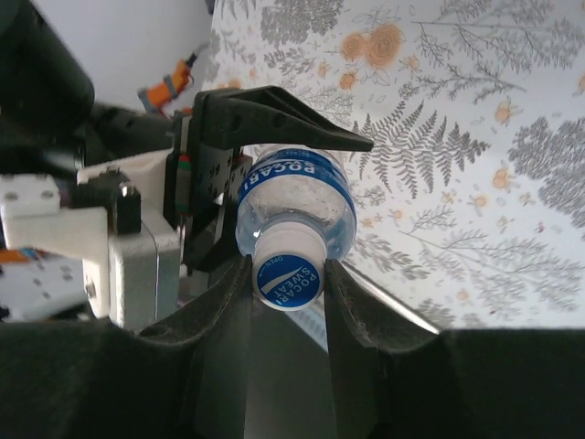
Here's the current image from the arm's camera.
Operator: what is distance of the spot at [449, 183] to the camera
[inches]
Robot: 14.2 in.
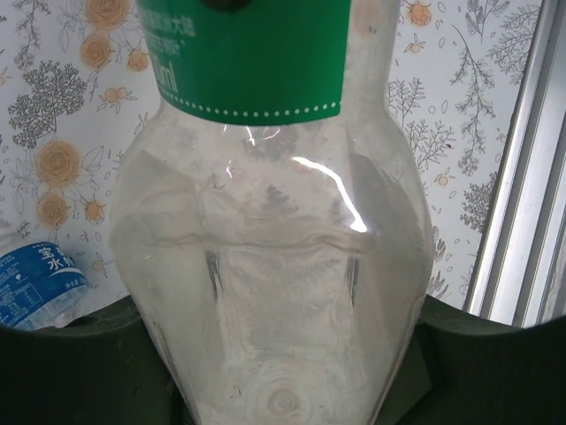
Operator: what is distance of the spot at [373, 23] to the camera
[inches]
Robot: 11.7 in.
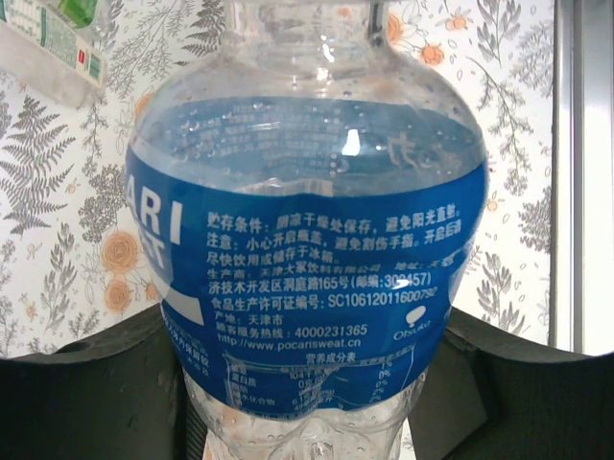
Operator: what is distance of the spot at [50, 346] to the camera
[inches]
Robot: 14.3 in.
